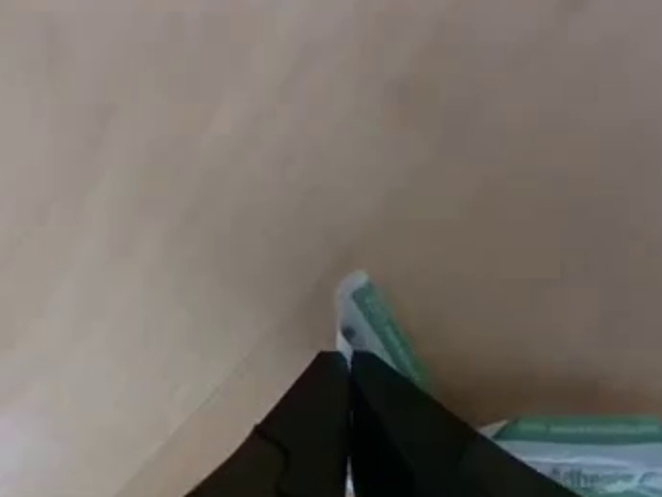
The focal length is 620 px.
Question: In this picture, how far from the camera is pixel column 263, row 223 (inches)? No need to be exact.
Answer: approximately 4 in

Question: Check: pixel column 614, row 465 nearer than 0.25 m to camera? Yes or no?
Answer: yes

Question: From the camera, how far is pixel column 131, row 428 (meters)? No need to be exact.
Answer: approximately 0.12 m

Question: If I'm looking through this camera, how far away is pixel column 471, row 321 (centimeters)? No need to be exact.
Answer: approximately 11 cm

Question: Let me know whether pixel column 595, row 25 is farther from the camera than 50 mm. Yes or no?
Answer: yes

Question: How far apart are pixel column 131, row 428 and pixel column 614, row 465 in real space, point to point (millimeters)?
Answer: approximately 87 mm

